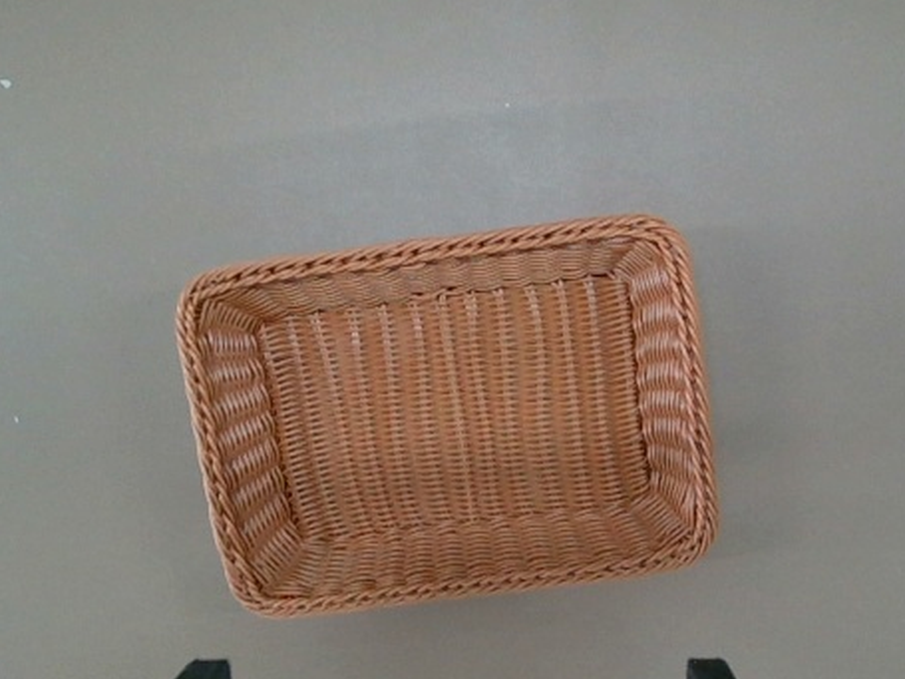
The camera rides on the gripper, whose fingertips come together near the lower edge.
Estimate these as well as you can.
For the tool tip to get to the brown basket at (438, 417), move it 4.2 centimeters left, 0.3 centimeters up and 40.5 centimeters forward.
